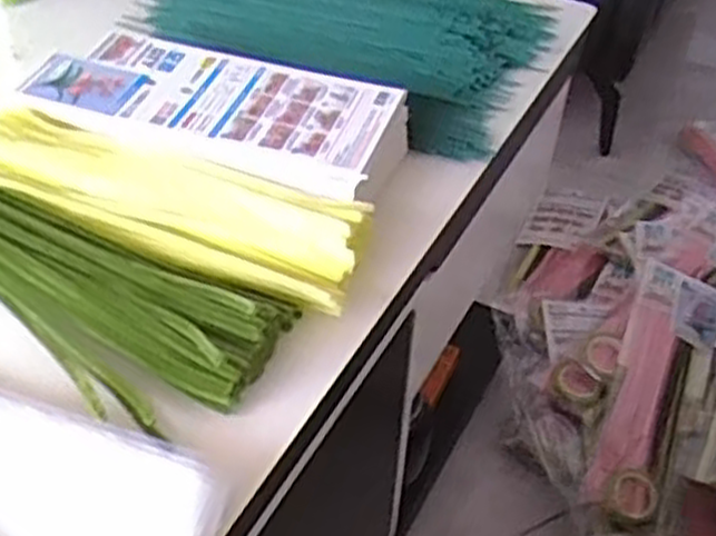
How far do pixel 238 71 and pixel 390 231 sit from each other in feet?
0.65

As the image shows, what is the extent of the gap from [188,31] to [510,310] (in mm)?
615

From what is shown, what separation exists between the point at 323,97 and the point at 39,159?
0.21m

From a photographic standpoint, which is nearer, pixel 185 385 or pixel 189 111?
pixel 185 385

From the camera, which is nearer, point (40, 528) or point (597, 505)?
point (40, 528)

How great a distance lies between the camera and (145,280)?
544 millimetres

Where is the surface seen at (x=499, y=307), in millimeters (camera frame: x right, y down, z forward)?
(195, 55, 1241)

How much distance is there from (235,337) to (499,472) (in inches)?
27.99

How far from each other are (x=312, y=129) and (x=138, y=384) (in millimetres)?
232

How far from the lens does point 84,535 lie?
44.1cm

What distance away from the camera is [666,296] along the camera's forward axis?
3.908ft

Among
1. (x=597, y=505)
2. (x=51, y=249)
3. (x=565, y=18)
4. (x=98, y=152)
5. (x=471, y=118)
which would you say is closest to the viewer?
(x=51, y=249)

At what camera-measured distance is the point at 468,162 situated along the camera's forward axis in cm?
71.1

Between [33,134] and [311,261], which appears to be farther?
[33,134]

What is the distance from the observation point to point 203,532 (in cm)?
45.3

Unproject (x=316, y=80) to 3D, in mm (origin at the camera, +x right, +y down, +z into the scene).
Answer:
(-32, -147, 704)

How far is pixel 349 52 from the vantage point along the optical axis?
2.660ft

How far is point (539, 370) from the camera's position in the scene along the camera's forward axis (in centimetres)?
115.9

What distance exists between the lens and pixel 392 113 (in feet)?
2.22

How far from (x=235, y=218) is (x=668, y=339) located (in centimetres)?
74.3

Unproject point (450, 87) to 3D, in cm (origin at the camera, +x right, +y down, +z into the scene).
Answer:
(7.8, -15.3, 76.2)

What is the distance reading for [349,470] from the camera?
3.192 ft

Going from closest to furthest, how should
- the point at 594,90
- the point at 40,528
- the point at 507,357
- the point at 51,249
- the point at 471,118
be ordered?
the point at 40,528 < the point at 51,249 < the point at 471,118 < the point at 507,357 < the point at 594,90
